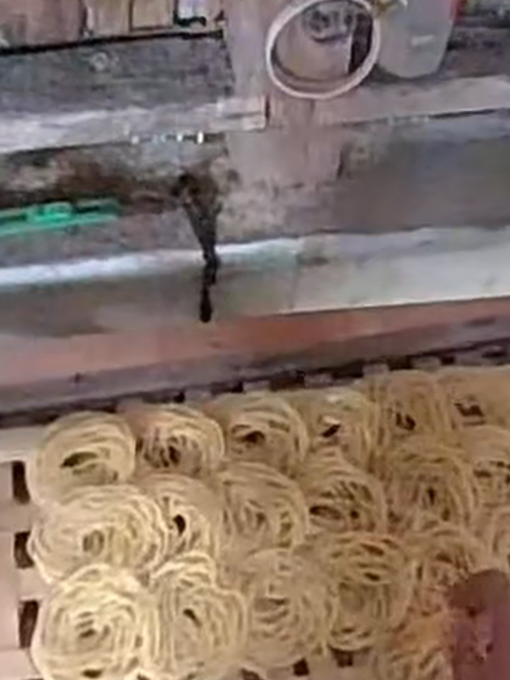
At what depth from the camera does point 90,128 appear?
0.82 metres

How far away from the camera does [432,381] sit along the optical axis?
783 millimetres

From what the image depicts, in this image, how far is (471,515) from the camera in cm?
73.3

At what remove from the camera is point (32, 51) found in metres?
0.85

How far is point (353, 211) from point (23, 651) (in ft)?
1.41

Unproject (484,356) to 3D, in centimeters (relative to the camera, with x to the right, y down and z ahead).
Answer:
(17.5, 1.2, 84.4)

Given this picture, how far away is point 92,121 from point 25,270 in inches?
5.16

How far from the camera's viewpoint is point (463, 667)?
2.077ft

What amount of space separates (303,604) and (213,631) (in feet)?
0.18

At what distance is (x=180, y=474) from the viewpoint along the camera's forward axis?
0.74 meters

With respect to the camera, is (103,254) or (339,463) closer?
(339,463)

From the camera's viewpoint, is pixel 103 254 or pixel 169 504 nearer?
pixel 169 504

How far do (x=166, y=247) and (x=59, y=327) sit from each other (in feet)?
0.34

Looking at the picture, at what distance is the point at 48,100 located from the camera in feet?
2.68

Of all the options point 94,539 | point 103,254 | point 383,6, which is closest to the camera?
point 94,539

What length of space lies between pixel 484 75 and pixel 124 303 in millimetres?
344

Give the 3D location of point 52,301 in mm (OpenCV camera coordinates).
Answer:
(-158, -31, 874)

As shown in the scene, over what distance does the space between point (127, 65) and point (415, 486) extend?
38.6 centimetres

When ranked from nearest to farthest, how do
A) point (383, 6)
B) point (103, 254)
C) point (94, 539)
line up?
1. point (94, 539)
2. point (383, 6)
3. point (103, 254)

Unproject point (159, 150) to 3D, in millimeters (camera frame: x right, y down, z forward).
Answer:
(-83, -164, 948)

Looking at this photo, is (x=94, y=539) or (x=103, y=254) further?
(x=103, y=254)

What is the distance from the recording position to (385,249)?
92.6 centimetres

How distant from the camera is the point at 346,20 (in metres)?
0.78
